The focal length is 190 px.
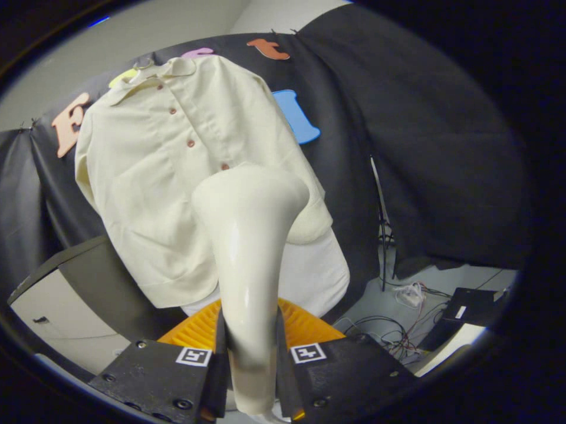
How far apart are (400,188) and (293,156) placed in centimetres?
78.9

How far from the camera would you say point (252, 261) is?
0.104 m

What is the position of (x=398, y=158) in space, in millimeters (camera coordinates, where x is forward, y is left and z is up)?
(813, -596, 311)

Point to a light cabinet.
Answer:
(59, 318)

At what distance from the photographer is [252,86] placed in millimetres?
380

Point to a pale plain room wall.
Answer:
[118, 53]

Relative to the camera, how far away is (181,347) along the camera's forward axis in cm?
5.5

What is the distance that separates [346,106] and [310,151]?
0.372 meters

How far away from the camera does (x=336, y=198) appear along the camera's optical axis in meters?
0.808

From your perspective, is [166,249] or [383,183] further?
[383,183]

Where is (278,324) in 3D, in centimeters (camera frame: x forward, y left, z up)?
(9.5, 0.0, -7.4)

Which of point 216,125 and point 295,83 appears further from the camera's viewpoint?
point 295,83

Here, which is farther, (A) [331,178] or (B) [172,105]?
(A) [331,178]

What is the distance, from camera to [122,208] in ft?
0.805

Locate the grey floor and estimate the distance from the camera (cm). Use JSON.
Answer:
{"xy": [377, 300], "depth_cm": 111.0}

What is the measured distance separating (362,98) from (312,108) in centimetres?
28.5

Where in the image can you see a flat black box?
(466, 306)

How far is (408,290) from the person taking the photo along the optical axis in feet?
3.476

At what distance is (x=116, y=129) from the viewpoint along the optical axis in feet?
0.760

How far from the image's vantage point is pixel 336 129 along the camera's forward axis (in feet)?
2.498

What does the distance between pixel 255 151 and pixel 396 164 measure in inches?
31.80
